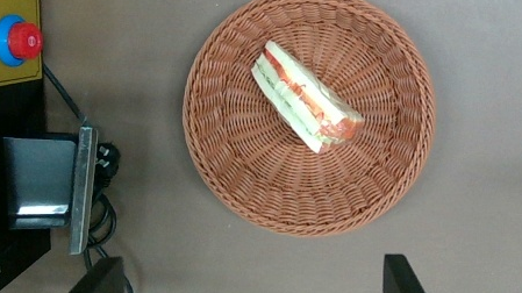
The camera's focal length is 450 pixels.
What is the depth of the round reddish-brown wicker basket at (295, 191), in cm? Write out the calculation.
True span ≈ 29.2 cm
Edges: (183, 112), (434, 112)
Span in pixels = 434 - 183 = 251 px
Distance from the camera = focal length × true span / span in pixels = 450 × 29.2 / 251 = 52.4 cm
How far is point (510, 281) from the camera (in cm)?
60.3
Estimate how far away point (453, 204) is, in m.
0.59
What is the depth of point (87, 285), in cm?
12.5
